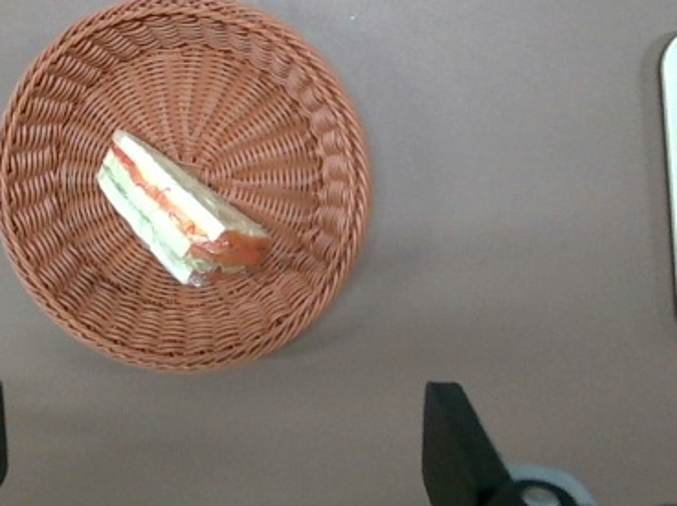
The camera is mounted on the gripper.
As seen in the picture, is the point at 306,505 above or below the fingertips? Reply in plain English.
In the picture, the point at 306,505 is below the fingertips.
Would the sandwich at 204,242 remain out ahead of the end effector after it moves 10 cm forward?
Yes.
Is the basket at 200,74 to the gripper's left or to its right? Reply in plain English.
In the photo, the basket at 200,74 is found to the left of the gripper.
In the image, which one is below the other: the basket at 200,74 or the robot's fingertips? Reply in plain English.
In the image, the robot's fingertips are below the basket at 200,74.
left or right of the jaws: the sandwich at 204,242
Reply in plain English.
To center on the sandwich at 204,242, the arm must translate left.
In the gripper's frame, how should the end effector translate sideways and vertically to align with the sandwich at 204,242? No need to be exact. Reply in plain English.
To line the gripper up with the sandwich at 204,242 in its own frame, it should move 0.03 m left and 0.05 m down.
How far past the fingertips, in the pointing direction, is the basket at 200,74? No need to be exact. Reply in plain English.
The remaining forward travel before the fingers are even with the basket at 200,74 is 0.43 m.
